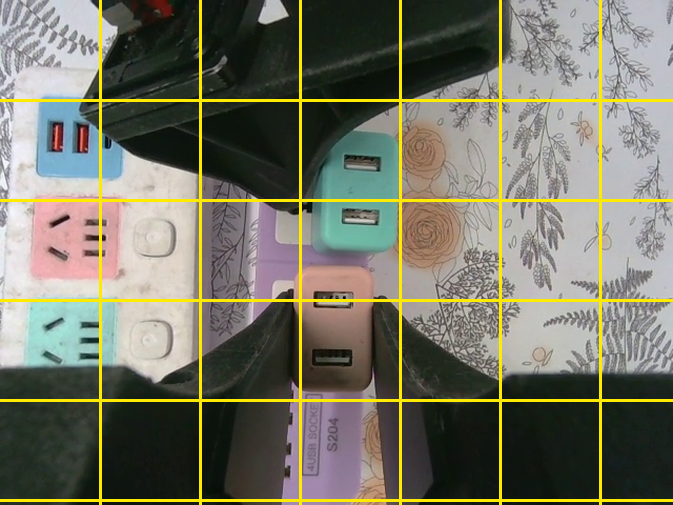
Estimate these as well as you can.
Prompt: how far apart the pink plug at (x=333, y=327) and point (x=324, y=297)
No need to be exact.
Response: about 1 centimetre

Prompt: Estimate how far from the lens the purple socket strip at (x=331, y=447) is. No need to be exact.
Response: about 17 centimetres

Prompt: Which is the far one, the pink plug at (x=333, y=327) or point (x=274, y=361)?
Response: the pink plug at (x=333, y=327)

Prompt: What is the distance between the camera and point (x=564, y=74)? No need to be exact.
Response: about 23 centimetres

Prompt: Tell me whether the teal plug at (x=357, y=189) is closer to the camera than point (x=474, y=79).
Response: yes

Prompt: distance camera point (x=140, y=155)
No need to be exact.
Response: about 12 centimetres

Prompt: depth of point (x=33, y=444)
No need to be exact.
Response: about 3 centimetres

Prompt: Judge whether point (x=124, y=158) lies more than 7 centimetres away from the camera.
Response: yes

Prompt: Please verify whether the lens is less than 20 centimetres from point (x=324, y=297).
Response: yes

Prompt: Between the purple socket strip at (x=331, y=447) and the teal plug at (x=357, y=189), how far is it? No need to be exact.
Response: about 11 centimetres

